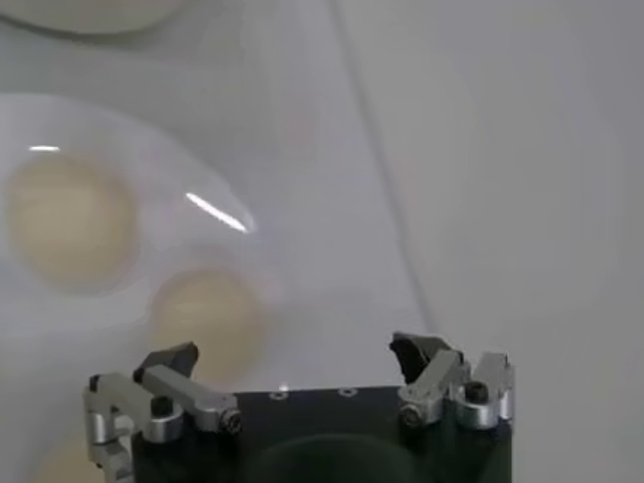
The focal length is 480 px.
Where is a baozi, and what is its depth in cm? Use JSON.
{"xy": [73, 220], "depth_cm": 32.1}
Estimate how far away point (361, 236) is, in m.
0.500
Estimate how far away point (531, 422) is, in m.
0.455
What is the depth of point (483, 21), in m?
0.450
